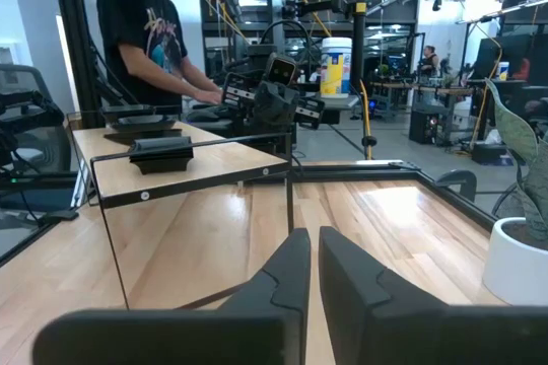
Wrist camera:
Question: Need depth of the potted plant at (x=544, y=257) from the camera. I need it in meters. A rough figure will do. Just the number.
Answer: 0.33

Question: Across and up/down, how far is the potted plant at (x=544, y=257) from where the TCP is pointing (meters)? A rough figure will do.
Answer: 0.25 to the right and 0.13 down

